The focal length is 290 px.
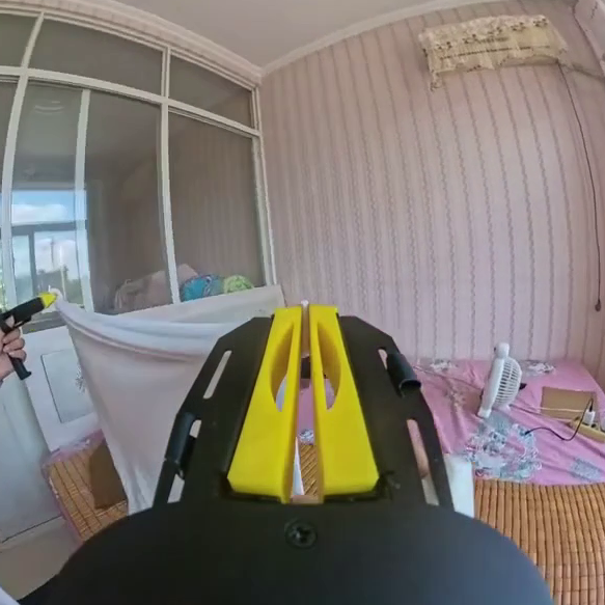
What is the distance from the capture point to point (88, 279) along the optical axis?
133.9 cm

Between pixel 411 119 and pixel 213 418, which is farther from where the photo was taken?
pixel 411 119

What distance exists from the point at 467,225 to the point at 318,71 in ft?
5.386

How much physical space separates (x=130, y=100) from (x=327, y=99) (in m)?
1.376

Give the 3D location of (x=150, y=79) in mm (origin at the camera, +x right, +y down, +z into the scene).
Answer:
(-970, -1431, 1399)

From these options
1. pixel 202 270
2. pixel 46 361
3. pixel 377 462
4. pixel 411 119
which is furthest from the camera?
pixel 202 270

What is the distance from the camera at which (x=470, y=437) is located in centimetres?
91.8

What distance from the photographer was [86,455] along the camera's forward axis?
999 mm

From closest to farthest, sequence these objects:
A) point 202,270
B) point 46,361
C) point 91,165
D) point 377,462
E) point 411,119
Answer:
1. point 377,462
2. point 46,361
3. point 91,165
4. point 411,119
5. point 202,270

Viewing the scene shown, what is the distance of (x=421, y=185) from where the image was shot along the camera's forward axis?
5.390 feet

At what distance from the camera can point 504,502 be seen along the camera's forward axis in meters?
0.586

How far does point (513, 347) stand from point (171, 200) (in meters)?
2.338

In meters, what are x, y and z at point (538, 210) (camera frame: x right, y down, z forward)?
(1.339, -0.529, 1.291)

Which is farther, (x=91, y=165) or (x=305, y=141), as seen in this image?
(x=305, y=141)

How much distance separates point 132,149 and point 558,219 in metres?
2.526

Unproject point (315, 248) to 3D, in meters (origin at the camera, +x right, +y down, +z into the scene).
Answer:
(0.099, -0.396, 2.124)

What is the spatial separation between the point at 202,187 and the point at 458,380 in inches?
80.66

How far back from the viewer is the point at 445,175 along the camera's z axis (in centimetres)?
155.4

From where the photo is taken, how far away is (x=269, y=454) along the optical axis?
2.47 inches

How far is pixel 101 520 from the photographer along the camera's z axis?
64.2 centimetres

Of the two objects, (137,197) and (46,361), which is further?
(137,197)

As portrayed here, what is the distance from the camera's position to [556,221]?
4.068ft

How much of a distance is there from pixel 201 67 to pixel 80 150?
3.891 feet
